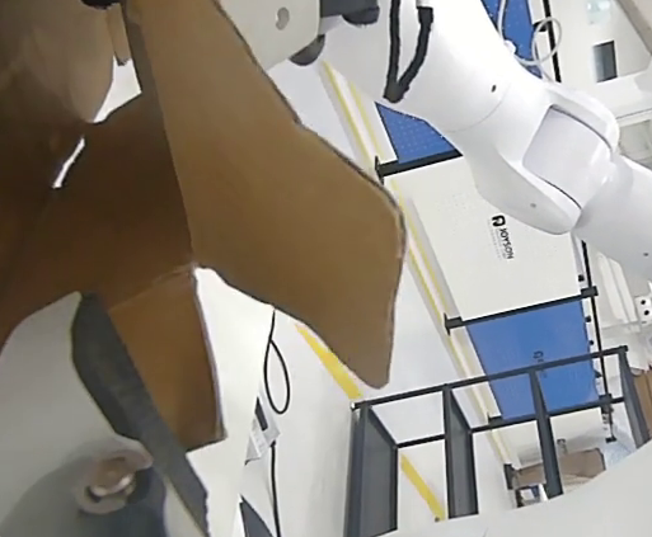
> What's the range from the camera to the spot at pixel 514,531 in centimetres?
50.9 cm
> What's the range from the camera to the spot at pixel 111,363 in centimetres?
10.3 cm
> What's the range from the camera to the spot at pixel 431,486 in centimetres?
306.1 cm
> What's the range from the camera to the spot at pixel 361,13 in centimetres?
19.2 cm
